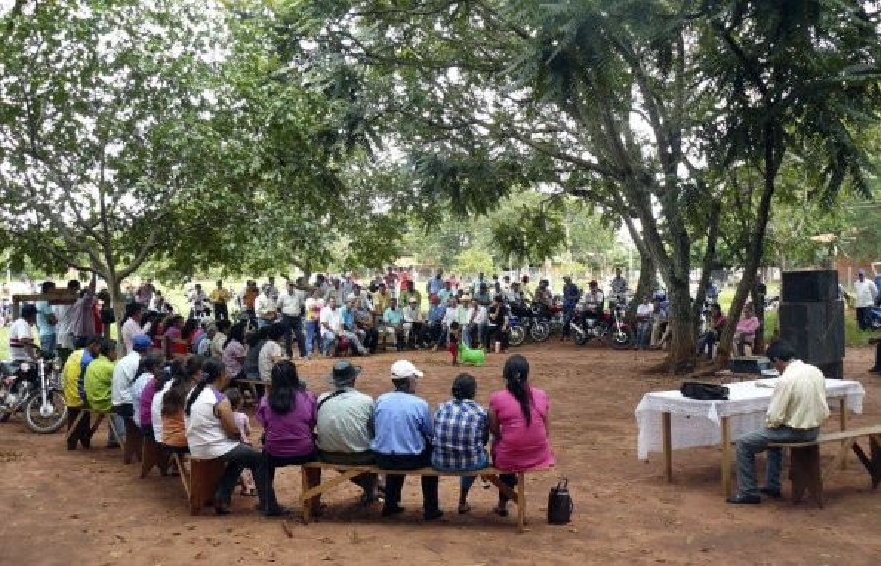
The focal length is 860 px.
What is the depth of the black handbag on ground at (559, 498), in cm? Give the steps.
Edge pixels: (561, 478), (561, 524)
True size ≈ 34.5 cm
Size in the image = 524 - 478 = 46 px
Distance from the camera = focal length * true size / size in the image = 860 * 34.5 / 46 = 645.0 cm
